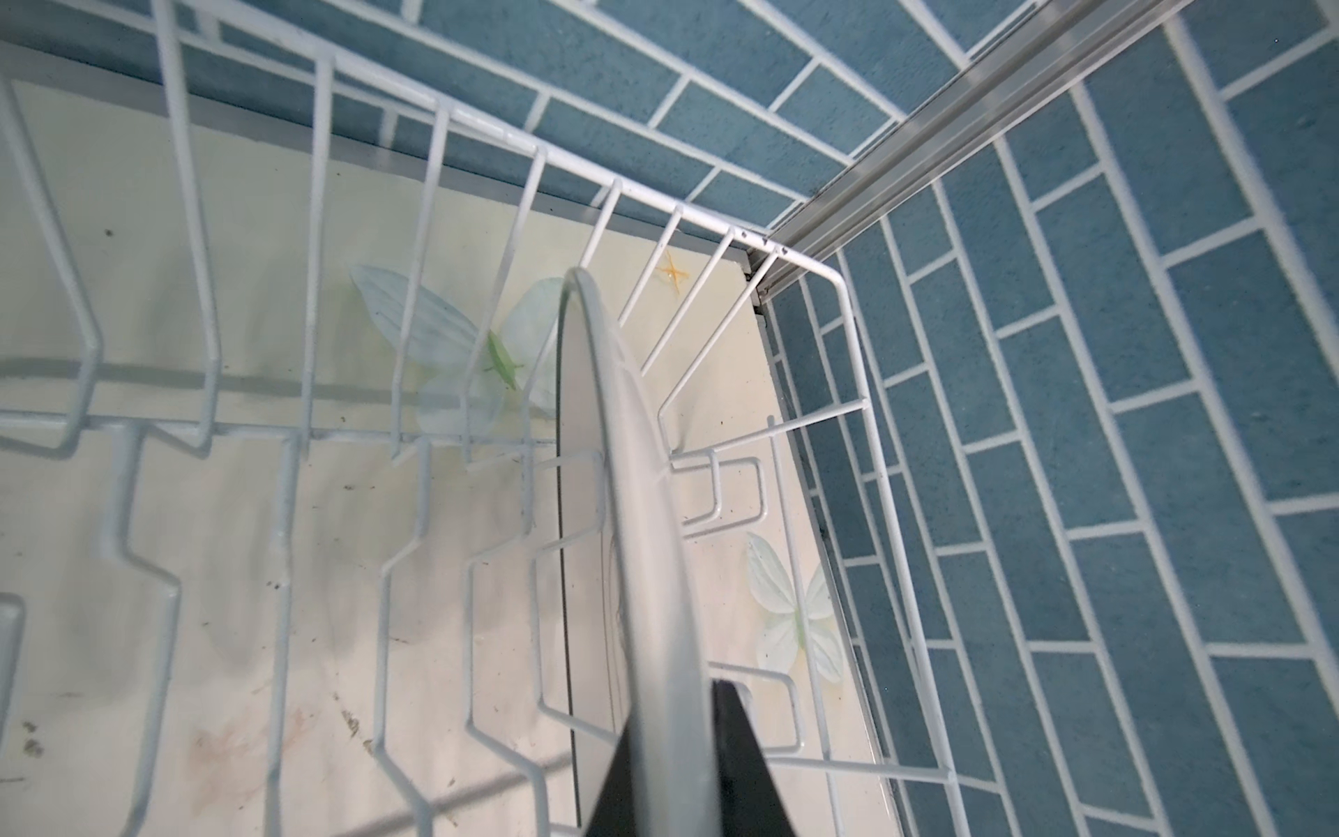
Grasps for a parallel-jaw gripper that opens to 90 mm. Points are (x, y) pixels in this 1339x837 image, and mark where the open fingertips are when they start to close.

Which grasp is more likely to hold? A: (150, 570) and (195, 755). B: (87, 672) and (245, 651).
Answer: B

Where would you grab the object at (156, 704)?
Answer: [[99, 677], [234, 660]]

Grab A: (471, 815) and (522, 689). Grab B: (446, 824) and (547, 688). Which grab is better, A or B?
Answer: A

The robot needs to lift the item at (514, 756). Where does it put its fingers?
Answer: [[468, 782], [512, 707]]

